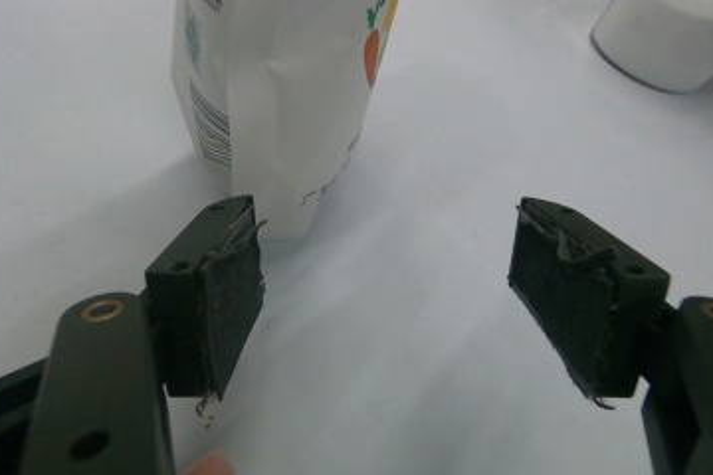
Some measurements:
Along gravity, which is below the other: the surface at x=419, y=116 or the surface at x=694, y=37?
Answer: the surface at x=419, y=116
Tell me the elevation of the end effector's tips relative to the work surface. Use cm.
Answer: 2.9 cm
